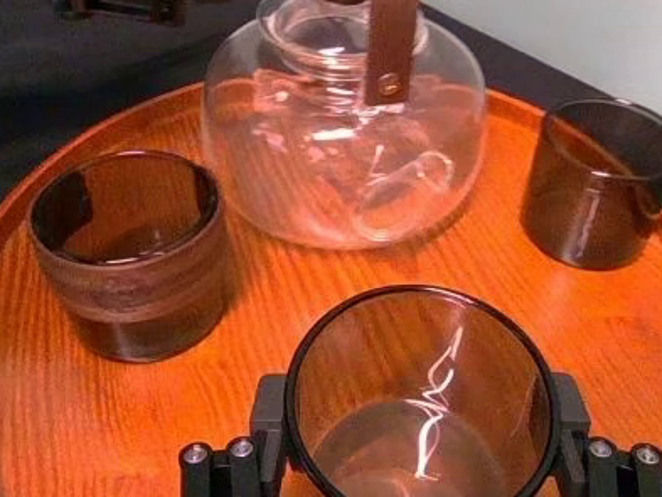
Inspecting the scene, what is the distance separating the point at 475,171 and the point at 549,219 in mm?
44

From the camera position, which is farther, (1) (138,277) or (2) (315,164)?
(2) (315,164)

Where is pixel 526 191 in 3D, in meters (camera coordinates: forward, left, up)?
(0.327, -0.099, 0.029)

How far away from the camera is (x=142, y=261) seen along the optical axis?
0.24 metres

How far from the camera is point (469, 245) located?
0.33 m

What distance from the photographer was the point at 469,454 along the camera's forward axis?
0.19 m

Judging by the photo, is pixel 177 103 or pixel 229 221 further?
pixel 177 103

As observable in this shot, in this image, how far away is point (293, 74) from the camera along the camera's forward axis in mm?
286

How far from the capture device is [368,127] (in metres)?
0.28

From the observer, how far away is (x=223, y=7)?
52.7 cm

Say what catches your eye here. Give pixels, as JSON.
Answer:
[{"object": "glass", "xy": [423, 371]}]

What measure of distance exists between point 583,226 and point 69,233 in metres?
0.23

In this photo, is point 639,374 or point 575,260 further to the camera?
point 575,260

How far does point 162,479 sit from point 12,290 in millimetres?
122

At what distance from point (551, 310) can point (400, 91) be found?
4.79 inches

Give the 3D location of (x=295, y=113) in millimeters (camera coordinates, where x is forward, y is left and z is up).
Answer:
(284, 15, 58)

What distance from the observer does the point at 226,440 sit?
25.6 centimetres

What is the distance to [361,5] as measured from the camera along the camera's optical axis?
0.946 feet
